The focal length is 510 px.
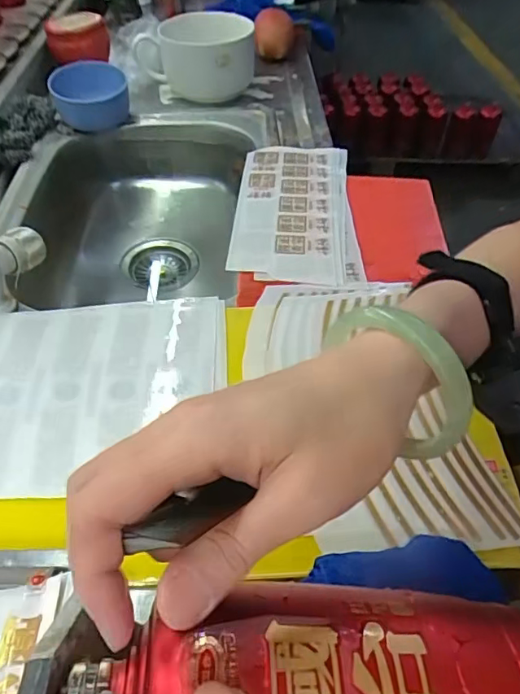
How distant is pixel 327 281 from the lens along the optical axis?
0.507 meters

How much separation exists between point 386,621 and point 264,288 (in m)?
0.352

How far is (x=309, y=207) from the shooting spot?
0.603m

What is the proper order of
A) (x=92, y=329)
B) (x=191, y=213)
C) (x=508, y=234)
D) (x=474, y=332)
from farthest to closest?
(x=191, y=213) → (x=92, y=329) → (x=508, y=234) → (x=474, y=332)

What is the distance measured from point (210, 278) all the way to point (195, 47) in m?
0.382

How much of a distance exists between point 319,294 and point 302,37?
83.5 cm

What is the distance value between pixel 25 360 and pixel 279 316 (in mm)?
229

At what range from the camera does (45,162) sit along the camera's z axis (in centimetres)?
70.8

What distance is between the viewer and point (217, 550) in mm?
164

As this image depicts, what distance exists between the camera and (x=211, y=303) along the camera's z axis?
0.479 meters

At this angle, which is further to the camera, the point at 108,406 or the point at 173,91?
the point at 173,91

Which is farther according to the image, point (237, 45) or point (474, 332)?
point (237, 45)

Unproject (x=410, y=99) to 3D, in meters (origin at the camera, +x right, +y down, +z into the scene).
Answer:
(0.638, -1.048, 2.220)

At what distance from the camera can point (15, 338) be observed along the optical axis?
0.449m

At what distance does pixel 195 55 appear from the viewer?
31.07 inches

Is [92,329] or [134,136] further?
[134,136]

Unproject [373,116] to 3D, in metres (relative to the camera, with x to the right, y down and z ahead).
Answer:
(0.449, -0.913, 2.072)

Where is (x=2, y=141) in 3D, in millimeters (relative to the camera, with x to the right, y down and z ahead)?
(-343, -272, 686)

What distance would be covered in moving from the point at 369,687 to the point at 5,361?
0.381 meters

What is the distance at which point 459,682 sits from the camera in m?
0.181

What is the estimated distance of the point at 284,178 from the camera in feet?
2.125

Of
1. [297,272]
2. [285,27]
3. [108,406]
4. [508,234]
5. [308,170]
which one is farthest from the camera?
[285,27]

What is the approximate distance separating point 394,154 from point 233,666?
2.267 m
